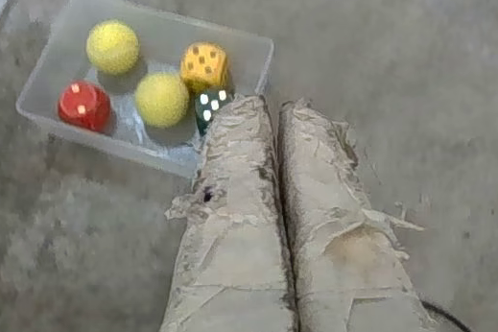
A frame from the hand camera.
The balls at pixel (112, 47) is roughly 6.8 centimetres across.
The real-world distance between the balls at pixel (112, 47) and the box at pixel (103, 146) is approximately 12.4 centimetres.
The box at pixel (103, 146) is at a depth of 76.7 centimetres.
